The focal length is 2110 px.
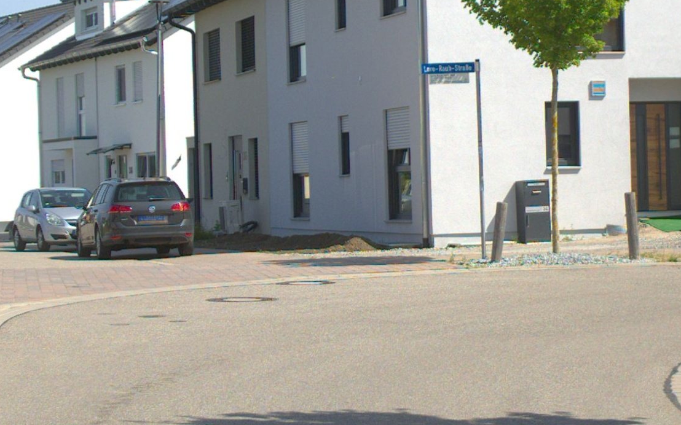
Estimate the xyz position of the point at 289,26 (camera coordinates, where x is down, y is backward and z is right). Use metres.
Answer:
(-4.24, -48.33, -1.17)

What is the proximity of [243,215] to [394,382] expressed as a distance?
1340 inches

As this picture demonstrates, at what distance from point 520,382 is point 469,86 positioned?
50.0ft

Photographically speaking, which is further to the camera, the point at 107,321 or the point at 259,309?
the point at 259,309

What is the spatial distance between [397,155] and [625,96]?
471cm

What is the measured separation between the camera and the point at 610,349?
60.0ft

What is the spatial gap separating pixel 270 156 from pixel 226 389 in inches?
1410

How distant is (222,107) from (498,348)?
37.3 meters

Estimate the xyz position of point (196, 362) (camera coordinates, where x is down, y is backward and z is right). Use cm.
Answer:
(120, -1701, -117)

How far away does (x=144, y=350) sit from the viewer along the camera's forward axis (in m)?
18.2

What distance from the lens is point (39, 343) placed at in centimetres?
1888

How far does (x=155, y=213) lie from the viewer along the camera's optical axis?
37.8 m

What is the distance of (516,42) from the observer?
37973mm

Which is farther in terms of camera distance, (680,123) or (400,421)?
(680,123)

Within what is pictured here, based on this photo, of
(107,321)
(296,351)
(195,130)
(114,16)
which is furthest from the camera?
(114,16)

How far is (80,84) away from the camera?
72.9 metres

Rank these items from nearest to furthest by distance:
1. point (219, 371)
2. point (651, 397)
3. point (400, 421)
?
point (400, 421) < point (651, 397) < point (219, 371)

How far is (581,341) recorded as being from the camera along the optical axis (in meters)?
19.0

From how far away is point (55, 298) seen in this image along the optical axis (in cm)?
2519

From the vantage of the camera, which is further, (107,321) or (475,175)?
(475,175)

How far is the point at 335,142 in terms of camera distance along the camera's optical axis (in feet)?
147

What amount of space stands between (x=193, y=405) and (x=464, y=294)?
11649 mm

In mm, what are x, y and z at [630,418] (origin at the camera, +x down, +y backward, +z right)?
(1311, -13486, 1857)
